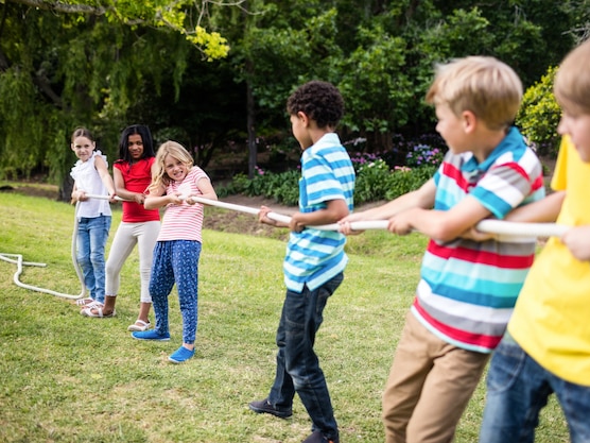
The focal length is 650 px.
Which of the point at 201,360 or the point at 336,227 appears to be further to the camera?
the point at 201,360

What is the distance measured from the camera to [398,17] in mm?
17780

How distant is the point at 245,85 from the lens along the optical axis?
1928 cm

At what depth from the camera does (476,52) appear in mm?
16653

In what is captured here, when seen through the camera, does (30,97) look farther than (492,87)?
Yes

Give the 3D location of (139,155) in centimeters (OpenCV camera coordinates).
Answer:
(-129, -55, 545)

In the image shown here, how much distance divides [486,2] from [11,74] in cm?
1257

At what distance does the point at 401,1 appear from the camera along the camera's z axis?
1700 centimetres

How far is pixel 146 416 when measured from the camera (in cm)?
365

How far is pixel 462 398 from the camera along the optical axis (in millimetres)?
2250

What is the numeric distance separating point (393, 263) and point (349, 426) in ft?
20.0

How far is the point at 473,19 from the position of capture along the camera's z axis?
15.6 m

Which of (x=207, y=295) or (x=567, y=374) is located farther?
(x=207, y=295)

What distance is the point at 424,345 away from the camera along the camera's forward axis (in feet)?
7.59

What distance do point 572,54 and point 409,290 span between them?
625 centimetres

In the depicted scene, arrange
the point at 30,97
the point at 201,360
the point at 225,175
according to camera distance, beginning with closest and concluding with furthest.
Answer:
the point at 201,360 < the point at 30,97 < the point at 225,175

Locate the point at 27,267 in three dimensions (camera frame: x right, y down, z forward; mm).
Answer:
(-3042, 518, 7466)

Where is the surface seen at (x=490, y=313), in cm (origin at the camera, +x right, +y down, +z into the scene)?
(65, 31, 216)

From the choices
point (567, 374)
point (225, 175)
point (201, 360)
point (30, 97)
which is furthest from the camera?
point (225, 175)

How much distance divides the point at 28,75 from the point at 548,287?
16093 millimetres

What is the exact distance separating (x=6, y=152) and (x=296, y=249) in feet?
47.1

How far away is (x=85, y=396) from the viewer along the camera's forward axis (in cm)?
389

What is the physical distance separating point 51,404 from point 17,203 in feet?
40.2
